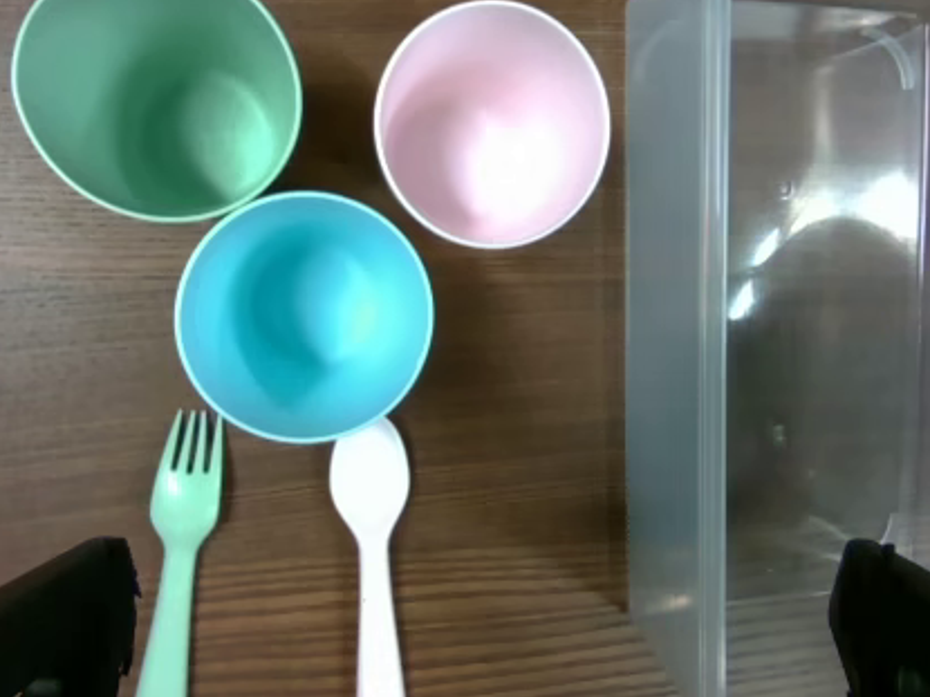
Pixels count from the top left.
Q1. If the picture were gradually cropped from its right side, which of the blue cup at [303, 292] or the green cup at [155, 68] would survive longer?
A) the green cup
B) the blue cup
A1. A)

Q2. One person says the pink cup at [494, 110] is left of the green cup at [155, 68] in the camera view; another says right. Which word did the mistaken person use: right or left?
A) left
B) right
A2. A)

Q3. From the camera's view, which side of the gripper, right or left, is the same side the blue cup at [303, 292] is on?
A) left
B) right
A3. A)

